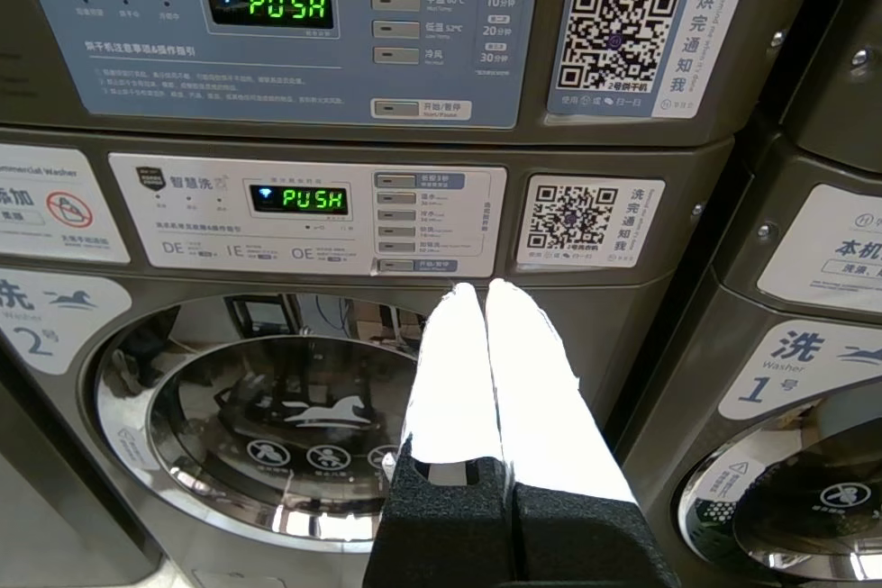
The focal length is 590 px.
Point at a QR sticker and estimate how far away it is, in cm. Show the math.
Pixel: (618, 30)
Endpoints: (564, 41), (664, 46)
Apparent size = √((664 - 564)² + (46 - 41)²) = 100 px
Physical size ≈ 6.2 cm
Distance from the camera = focal length · physical size / apparent size = 590 · 6.2 / 100 = 36.6 cm
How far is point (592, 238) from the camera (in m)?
0.470
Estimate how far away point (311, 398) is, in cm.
65.2
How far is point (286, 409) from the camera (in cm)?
66.6
